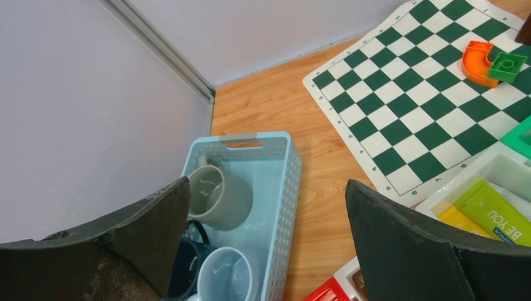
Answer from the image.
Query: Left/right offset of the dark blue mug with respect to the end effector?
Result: Estimate: 12.3 cm to the left.
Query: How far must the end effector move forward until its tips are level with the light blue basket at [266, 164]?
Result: Roughly 22.8 cm ahead of the tips.
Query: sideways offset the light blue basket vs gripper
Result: Just about 0.7 cm to the left.
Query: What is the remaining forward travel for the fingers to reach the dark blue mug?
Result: The dark blue mug: 7.2 cm.
